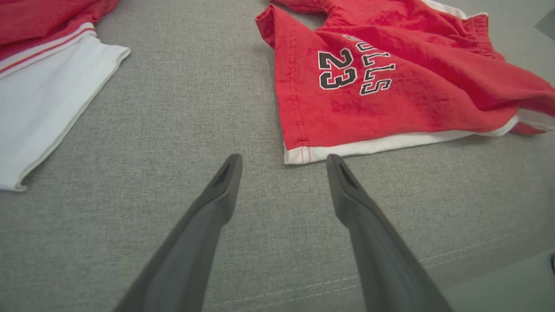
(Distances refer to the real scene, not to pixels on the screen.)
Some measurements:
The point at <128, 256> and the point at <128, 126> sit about 0.087 metres from each other.
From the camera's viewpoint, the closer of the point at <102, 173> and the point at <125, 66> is the point at <102, 173>.
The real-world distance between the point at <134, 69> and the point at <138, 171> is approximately 0.095 metres.
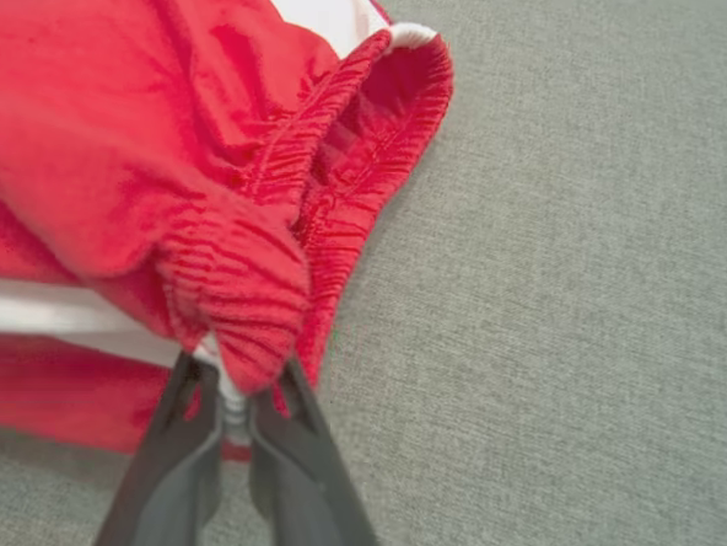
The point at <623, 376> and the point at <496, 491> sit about 0.058 metres from each other.
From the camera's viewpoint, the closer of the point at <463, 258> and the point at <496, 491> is the point at <496, 491>.
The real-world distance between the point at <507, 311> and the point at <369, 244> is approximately 0.049 metres.
